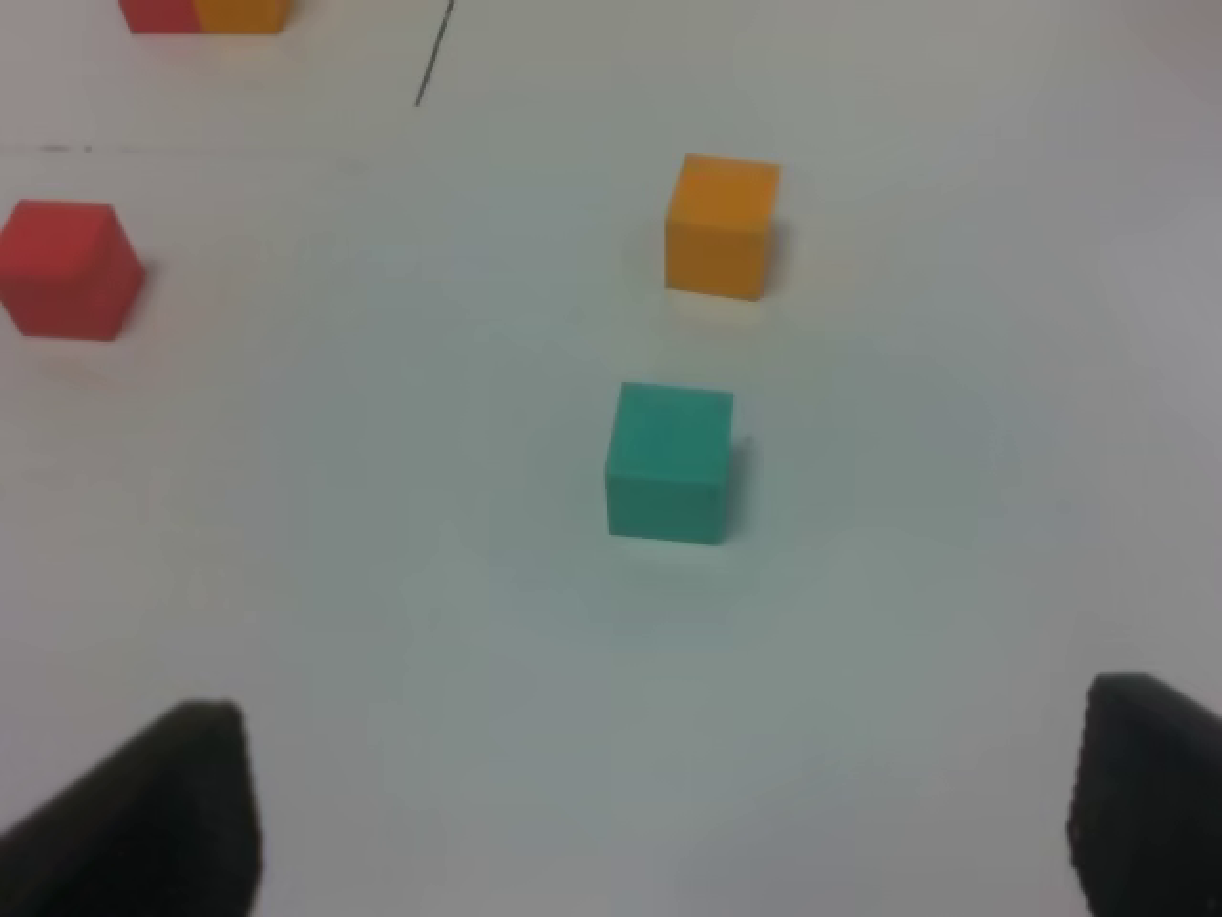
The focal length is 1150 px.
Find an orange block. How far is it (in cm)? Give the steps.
Position in the image: (724, 224)
Edges: (711, 293), (729, 159)
Apparent size = sqrt((729 - 711)**2 + (293 - 159)**2) = 135 px
Physical size ~ 5.5 cm
Distance from the camera = focal length * physical size / apparent size = 1150 * 5.5 / 135 = 46.9 cm
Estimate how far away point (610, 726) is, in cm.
36.6
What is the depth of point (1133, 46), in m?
0.58
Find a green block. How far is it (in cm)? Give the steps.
Position in the image: (671, 465)
Edges: (662, 538), (677, 386)
Apparent size = sqrt((677 - 662)**2 + (538 - 386)**2) = 153 px
Physical size ~ 5.4 cm
Distance from the camera = focal length * physical size / apparent size = 1150 * 5.4 / 153 = 40.6 cm
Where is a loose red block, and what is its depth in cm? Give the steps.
Position in the image: (71, 270)
Edges: (68, 339), (76, 202)
Apparent size = sqrt((76 - 68)**2 + (339 - 202)**2) = 137 px
Physical size ~ 5.6 cm
Distance from the camera = focal length * physical size / apparent size = 1150 * 5.6 / 137 = 47.0 cm
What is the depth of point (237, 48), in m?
0.62
